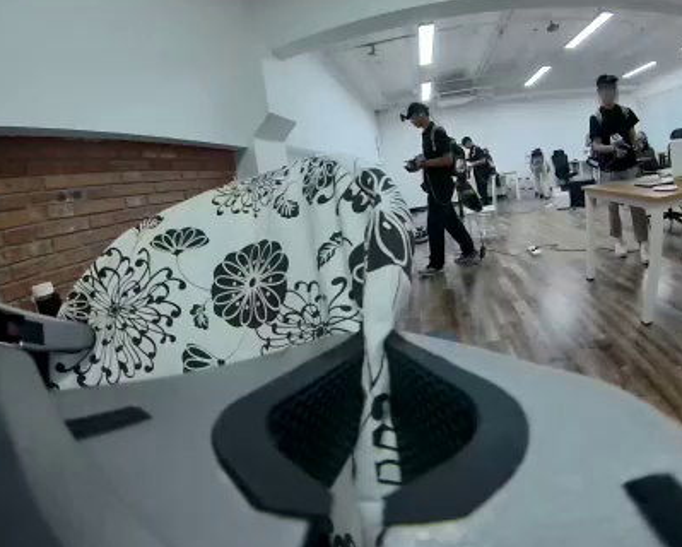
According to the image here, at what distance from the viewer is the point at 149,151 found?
3.635 feet

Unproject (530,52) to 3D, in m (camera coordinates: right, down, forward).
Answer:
(3.712, -4.209, 3.020)

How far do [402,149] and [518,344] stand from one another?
5.453 meters

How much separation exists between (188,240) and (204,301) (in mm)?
74

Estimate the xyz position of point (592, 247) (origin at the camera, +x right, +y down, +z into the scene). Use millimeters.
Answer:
(1937, -90, 1476)

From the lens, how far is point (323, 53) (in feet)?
9.453

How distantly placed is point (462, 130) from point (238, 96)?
5.464 meters

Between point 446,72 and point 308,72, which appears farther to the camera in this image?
point 446,72

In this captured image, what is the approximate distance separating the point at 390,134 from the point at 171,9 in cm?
547.1

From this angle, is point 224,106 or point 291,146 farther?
point 291,146

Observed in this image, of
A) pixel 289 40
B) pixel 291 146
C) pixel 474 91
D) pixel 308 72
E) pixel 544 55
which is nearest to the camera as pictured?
pixel 289 40

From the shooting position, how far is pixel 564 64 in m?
2.947

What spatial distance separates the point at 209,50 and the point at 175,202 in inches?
38.58

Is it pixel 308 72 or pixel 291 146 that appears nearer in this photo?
pixel 291 146

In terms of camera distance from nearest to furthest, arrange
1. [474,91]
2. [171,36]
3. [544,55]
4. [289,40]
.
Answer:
[171,36]
[289,40]
[544,55]
[474,91]

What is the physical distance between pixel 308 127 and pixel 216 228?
2708mm

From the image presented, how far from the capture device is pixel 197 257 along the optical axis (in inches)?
10.49

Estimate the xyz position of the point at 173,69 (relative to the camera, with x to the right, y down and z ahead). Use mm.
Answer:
(-946, -999, 1000)

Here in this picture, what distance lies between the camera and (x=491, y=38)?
8.999ft

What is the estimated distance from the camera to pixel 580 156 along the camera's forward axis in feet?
14.012

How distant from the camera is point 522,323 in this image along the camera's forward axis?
145.0 centimetres

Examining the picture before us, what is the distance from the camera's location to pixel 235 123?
1492 millimetres

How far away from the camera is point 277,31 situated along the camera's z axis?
1.370 meters
